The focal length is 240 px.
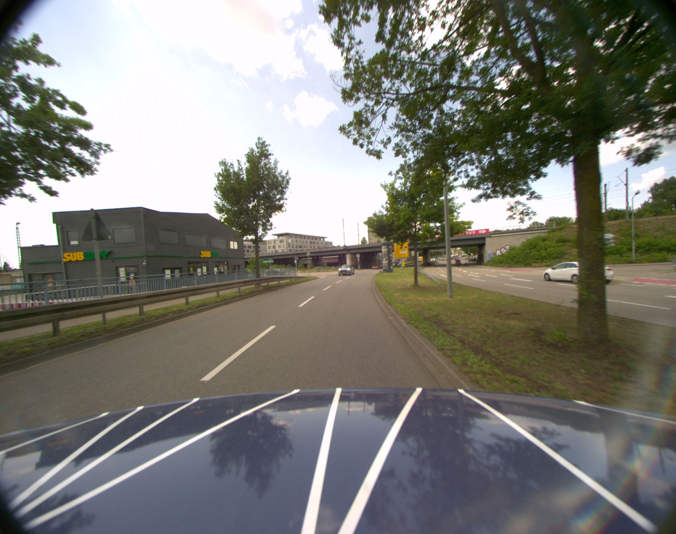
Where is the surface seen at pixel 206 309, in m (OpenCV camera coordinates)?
(-4.96, 1.49, 8.89)

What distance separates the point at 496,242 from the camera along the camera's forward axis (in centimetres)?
4919

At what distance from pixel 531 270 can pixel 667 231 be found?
2010 centimetres

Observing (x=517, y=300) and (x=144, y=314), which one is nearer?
(x=144, y=314)

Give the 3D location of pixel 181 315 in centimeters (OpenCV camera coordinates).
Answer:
(-513, 149, 773)

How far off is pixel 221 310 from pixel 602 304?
10.4 m

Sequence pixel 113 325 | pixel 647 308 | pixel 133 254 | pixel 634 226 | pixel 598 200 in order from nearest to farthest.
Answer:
1. pixel 598 200
2. pixel 113 325
3. pixel 647 308
4. pixel 133 254
5. pixel 634 226

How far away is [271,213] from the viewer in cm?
1427

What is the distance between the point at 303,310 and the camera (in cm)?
906

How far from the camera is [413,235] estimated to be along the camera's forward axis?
14.8 meters

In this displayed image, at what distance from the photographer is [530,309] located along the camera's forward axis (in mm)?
7977

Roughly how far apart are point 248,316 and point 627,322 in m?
11.3

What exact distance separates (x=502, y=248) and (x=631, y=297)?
43.2 m

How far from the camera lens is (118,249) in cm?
1930

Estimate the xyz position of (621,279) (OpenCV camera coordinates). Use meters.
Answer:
(16.28, 0.54, 13.70)

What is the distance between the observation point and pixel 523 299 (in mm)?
10891

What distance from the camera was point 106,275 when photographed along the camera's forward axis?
19.4 metres

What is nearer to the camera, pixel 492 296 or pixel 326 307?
pixel 326 307

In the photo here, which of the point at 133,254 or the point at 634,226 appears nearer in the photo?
the point at 133,254

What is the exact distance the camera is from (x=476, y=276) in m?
28.1

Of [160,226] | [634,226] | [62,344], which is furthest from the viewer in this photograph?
[634,226]

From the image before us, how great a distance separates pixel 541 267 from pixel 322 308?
4201cm

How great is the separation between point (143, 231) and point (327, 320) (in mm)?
19928
